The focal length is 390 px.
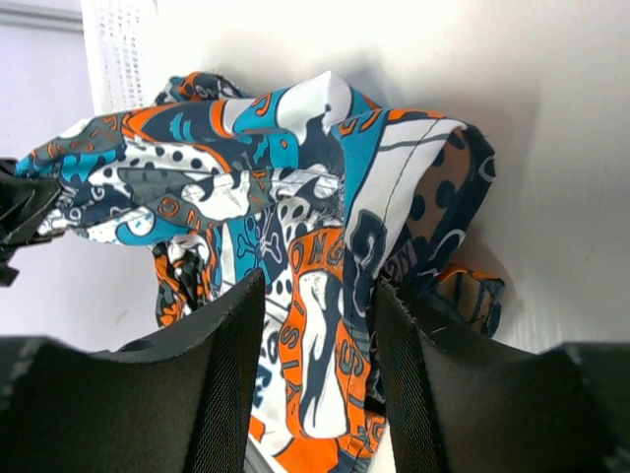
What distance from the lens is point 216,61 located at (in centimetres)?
43.4

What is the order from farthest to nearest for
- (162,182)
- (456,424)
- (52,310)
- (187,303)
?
(52,310) → (187,303) → (162,182) → (456,424)

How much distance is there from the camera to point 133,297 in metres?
0.794

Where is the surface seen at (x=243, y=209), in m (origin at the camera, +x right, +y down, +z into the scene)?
(-0.059, -0.025, 0.293)

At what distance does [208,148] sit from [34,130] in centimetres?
66.7

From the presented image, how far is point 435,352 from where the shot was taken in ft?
0.224

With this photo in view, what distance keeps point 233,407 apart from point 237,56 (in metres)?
0.375

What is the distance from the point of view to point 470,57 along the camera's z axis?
16.7 cm

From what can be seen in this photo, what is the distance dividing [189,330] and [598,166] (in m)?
0.145

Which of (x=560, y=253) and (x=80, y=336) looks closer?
(x=560, y=253)

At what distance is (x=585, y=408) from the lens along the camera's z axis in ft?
0.099

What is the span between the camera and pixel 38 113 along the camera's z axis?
71.2cm

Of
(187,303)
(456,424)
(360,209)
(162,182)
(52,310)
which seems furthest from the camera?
(52,310)

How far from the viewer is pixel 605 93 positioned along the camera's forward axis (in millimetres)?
125

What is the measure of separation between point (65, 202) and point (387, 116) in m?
0.381

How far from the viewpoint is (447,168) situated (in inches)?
5.32

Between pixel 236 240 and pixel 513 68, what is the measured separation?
10.05 inches

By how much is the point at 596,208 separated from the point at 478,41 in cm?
8.7

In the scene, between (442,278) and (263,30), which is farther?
(263,30)

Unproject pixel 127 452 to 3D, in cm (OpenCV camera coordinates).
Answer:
(-2.6, 2.9, 5.0)

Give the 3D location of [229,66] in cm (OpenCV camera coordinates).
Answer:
(-9.7, -19.0, 40.2)

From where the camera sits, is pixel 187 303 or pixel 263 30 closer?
pixel 263 30

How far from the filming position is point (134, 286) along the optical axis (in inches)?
31.31
